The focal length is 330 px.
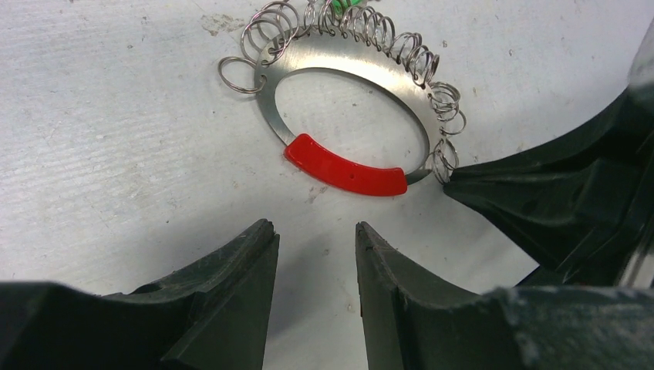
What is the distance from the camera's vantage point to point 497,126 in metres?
0.262

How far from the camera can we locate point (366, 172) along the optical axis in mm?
198

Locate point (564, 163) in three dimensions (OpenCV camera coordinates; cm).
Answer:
(10.6, -1.1, 14.7)

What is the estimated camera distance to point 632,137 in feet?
0.394

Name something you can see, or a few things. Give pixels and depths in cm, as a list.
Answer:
- counter (116, 154): 14.3 cm

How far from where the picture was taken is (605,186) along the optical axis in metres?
0.109

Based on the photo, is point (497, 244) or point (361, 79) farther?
point (497, 244)

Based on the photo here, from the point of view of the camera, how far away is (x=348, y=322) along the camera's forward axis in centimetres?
19.0

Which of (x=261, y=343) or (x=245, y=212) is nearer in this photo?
(x=261, y=343)

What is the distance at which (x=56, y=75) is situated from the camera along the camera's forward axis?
0.443 ft

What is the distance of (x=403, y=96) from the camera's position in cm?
21.9

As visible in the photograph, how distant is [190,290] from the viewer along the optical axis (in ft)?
0.232

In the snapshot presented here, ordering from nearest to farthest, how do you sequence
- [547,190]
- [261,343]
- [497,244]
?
[261,343], [547,190], [497,244]

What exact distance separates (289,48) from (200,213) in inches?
3.97

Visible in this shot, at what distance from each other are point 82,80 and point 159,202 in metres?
0.060

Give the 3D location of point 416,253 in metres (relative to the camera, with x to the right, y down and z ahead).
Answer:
(0.059, 0.042, 0.216)

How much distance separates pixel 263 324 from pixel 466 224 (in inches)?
6.85

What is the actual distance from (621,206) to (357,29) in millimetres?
163
